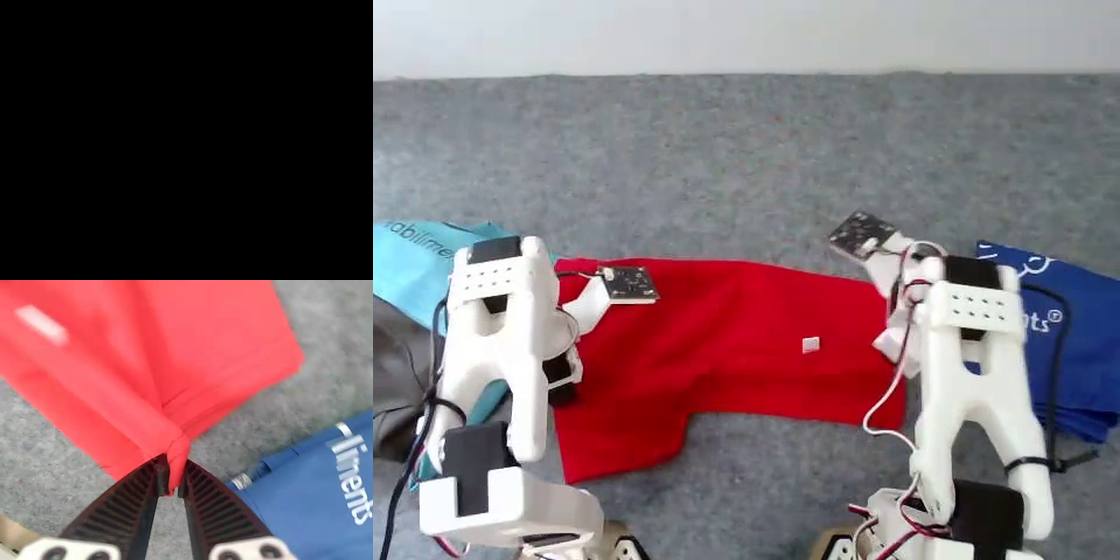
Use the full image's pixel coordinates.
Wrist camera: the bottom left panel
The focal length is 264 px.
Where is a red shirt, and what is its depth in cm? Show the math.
Location: (146, 367)
Endpoints: (12, 387), (264, 387)
Size in pixels = 264 - 12 = 252 px
Real size ≈ 14.7 cm
Distance from the camera = focal length * real size / size in pixels = 264 * 14.7 / 252 = 15.4 cm
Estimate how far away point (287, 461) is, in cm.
16.6
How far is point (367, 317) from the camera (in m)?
0.16
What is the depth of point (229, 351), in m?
0.15
